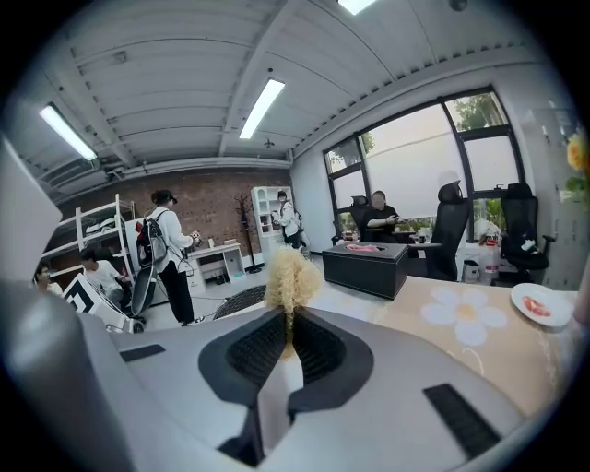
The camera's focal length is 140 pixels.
Q: depth from camera for point (228, 171)
A: roughly 2.93 m
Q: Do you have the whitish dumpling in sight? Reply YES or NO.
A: NO
Q: What's the distance to point (285, 114) from the camera position?
A: roughly 2.00 m
